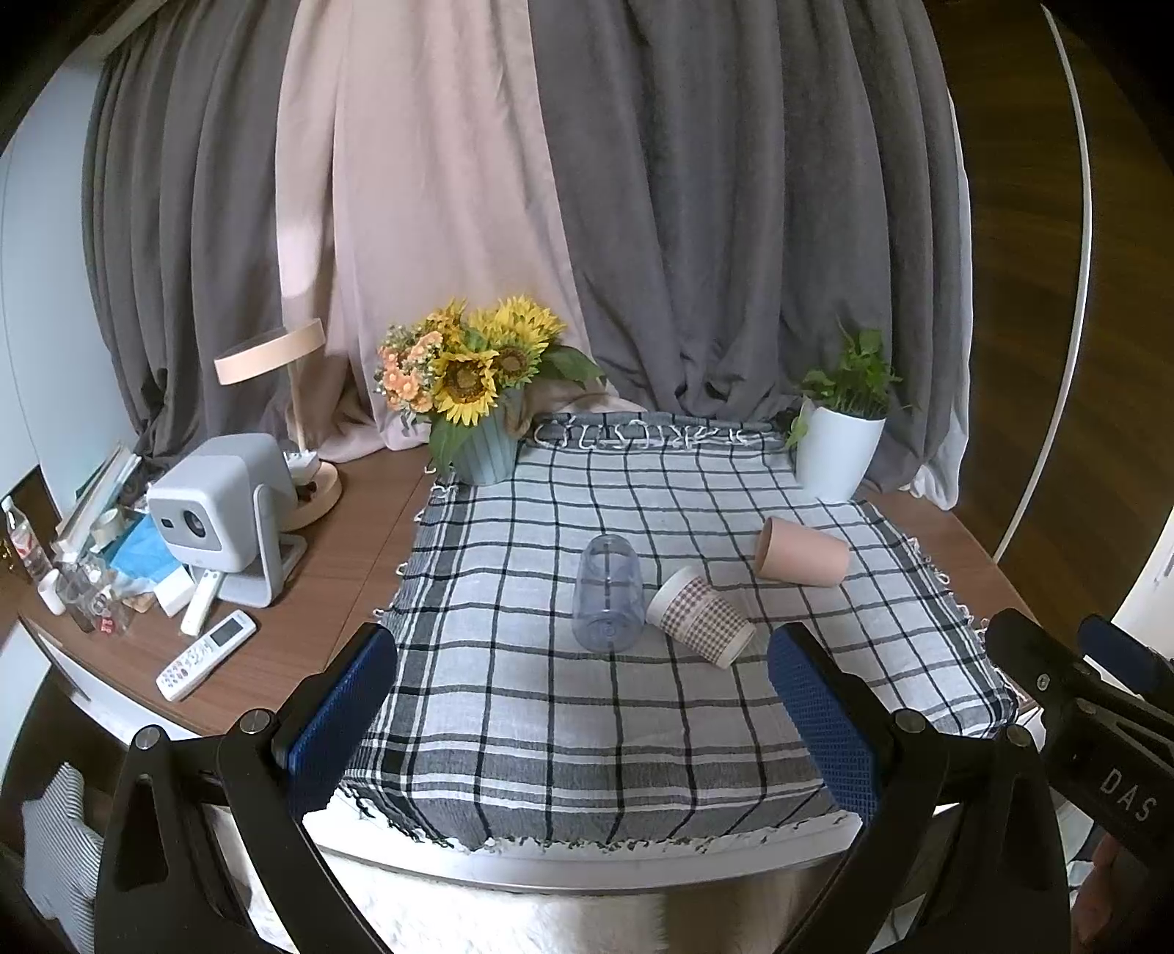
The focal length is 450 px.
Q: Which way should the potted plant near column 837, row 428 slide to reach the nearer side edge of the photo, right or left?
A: right
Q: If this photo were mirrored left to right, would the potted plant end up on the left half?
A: yes
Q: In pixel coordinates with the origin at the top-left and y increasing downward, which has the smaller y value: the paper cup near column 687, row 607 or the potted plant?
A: the potted plant
